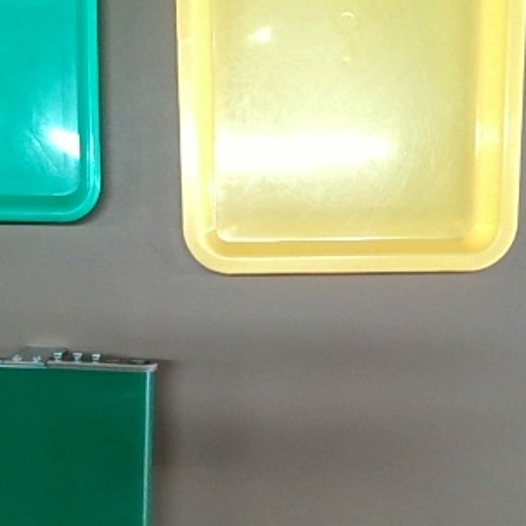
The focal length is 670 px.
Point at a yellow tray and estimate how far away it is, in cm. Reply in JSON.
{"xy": [355, 38], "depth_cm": 53.0}
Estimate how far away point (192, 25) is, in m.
0.511
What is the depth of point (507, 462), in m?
0.583
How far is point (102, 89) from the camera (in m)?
0.535
